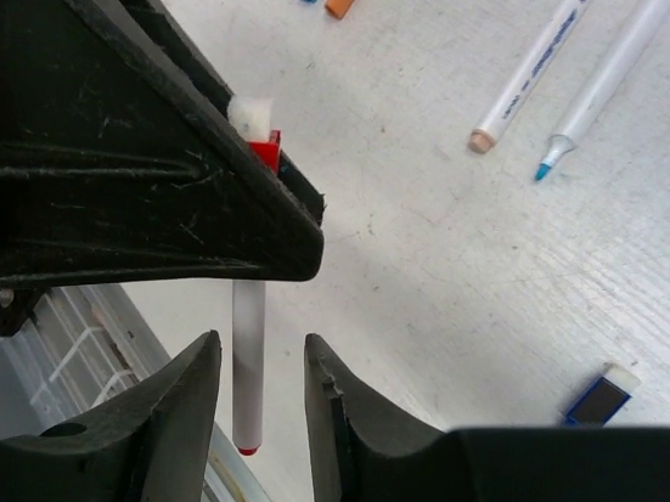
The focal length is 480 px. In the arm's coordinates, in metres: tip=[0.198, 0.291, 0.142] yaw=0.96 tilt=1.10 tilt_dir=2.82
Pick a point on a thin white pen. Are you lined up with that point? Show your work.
Thin white pen: pixel (490, 129)
Spot straight below the gripper: (261, 344)
Error right in the picture ≈ 0.061 m
Error up in the picture ≈ 0.106 m
Picture right, in the arm's axes = (cos(yaw), sin(yaw)) = (cos(0.96), sin(0.96)) = (0.574, 0.819)
Picture up, in the arm's axes = (-sin(yaw), cos(yaw)) = (-0.819, 0.574)
Move = error right · picture right + error up · picture up = 0.061 · (0.574, 0.819) + 0.106 · (-0.819, 0.574) = (-0.052, 0.111) m
New position = tip + move = (0.198, 0.291) + (-0.052, 0.111) = (0.146, 0.402) m
Length of the move = √((-0.052)² + 0.111²) = 0.123 m
Lined up (within 0.02 m)? 0.123 ≥ 0.02, so no
